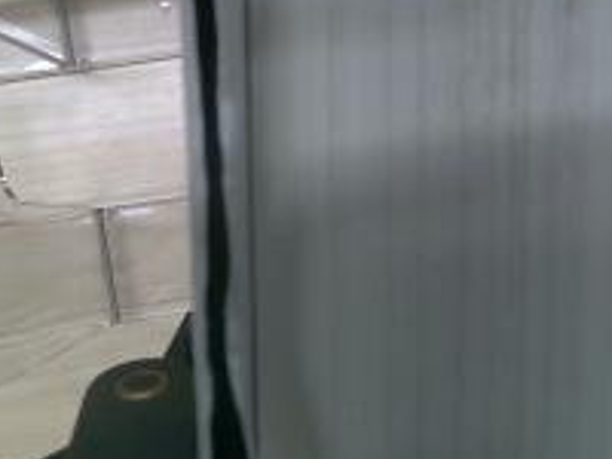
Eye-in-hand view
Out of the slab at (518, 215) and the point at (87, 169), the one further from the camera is the point at (87, 169).
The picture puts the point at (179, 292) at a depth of 269 mm.
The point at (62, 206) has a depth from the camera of 267 mm.
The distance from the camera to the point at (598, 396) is 57 mm.
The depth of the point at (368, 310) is 58 mm.
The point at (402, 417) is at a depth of 59 mm.
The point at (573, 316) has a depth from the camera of 56 mm.
